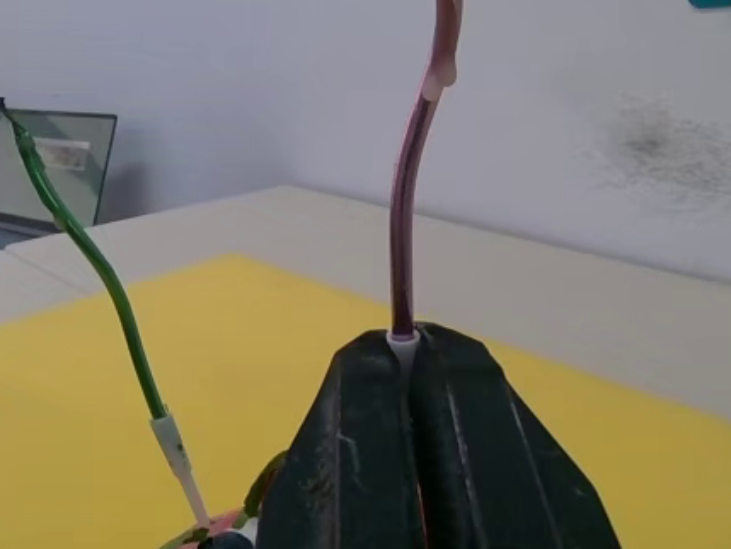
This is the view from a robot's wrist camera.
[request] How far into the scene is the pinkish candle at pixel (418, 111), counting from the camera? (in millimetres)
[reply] 91 millimetres
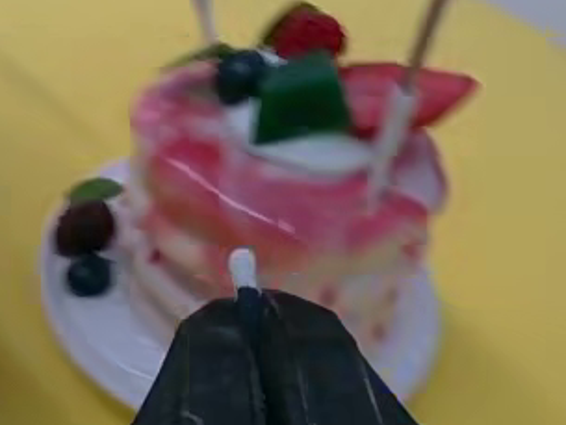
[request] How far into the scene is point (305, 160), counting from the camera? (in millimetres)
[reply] 165 millimetres
